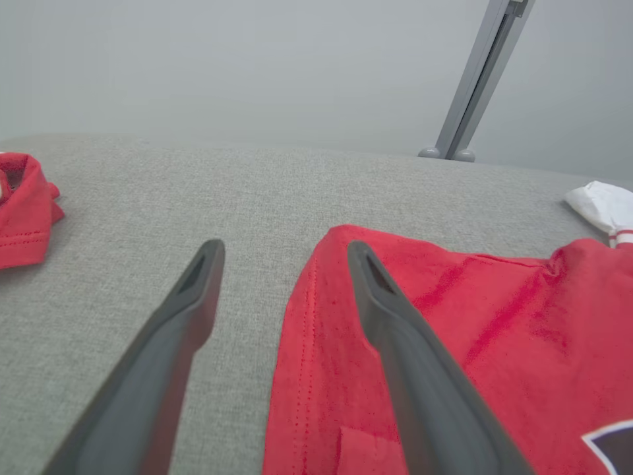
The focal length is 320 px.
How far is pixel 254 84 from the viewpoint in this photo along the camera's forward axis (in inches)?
21.80

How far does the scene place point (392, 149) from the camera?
626 millimetres

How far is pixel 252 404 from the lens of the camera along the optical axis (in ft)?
0.465

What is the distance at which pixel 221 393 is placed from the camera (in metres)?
0.144

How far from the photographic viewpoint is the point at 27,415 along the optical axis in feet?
0.420

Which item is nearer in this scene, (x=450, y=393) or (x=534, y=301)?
(x=450, y=393)

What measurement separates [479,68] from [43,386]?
2.146ft

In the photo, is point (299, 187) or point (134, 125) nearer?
point (299, 187)

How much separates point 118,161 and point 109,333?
19.1 centimetres

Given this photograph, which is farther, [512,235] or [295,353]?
[512,235]

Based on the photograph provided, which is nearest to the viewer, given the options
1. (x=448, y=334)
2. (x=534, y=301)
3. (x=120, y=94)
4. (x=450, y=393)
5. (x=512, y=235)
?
(x=450, y=393)

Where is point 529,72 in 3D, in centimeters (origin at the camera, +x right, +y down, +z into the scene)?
(35.3, -27.3, 53.7)

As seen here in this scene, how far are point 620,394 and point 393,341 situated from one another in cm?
15.9

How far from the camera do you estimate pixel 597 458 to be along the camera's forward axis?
137mm

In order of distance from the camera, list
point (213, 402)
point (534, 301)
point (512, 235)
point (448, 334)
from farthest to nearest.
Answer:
point (512, 235)
point (534, 301)
point (448, 334)
point (213, 402)

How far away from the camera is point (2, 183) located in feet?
0.553

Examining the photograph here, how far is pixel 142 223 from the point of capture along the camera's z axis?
8.67 inches

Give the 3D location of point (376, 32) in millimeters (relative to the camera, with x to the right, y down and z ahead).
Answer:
(93, -320, 496)

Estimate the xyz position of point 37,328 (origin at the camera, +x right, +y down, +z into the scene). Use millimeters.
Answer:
(-145, 48, 156)

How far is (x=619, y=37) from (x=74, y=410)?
0.782 metres

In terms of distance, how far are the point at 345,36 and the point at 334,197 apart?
1.219 ft

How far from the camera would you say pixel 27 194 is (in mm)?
176

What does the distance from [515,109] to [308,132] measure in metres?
0.371
